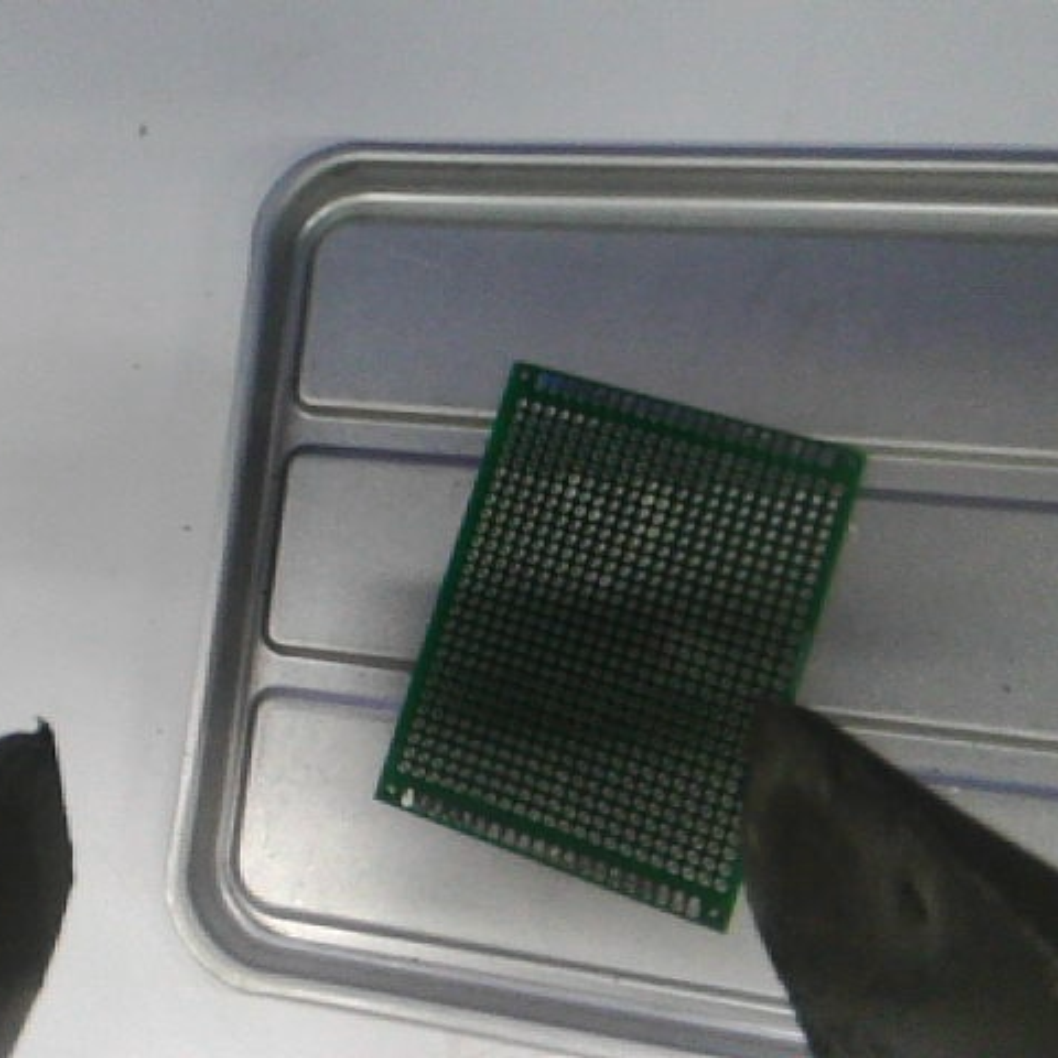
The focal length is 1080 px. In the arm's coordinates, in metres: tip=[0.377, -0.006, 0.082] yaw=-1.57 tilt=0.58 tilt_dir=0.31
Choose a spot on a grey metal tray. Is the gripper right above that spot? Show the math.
Grey metal tray: pixel (898, 307)
Going straight down, the gripper lands at: (489, 768)
Gap right in the image ≈ 0.071 m
Gap up in the image ≈ 0.075 m
Image right, in the arm's axes = (cos(yaw), sin(yaw)) = (cos(-1.57), sin(-1.57)) = (0.001, -1.000)
Image up, in the arm's axes = (-sin(yaw), cos(yaw)) = (1.000, 0.001)
Move = gap right × image right + gap up × image up = 0.071 × (0.001, -1.000) + 0.075 × (1.000, 0.001) = (0.075, -0.071) m
Target = tip + move = (0.377, -0.006) + (0.075, -0.071) = (0.452, -0.077) m
Length of the move = √(0.075² + (-0.071)²) = 0.103 m
Lined up (within 0.02 m)? 0.103 ≥ 0.02, so no
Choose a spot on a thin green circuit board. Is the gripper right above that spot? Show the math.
Thin green circuit board: pixel (642, 563)
Going straight down, the gripper lands at: (489, 768)
Gap right in the image ≈ 0.027 m
Gap up in the image ≈ 0.034 m
Image right, in the arm's axes = (cos(yaw), sin(yaw)) = (cos(-1.57), sin(-1.57)) = (0.001, -1.000)
Image up, in the arm's axes = (-sin(yaw), cos(yaw)) = (1.000, 0.001)
Move = gap right × image right + gap up × image up = 0.027 × (0.001, -1.000) + 0.034 × (1.000, 0.001) = (0.034, -0.027) m
Target = tip + move = (0.377, -0.006) + (0.034, -0.027) = (0.411, -0.033) m
Length of the move = √(0.034² + (-0.027)²) = 0.043 m
Lined up (within 0.02 m)? 0.043 ≥ 0.02, so no
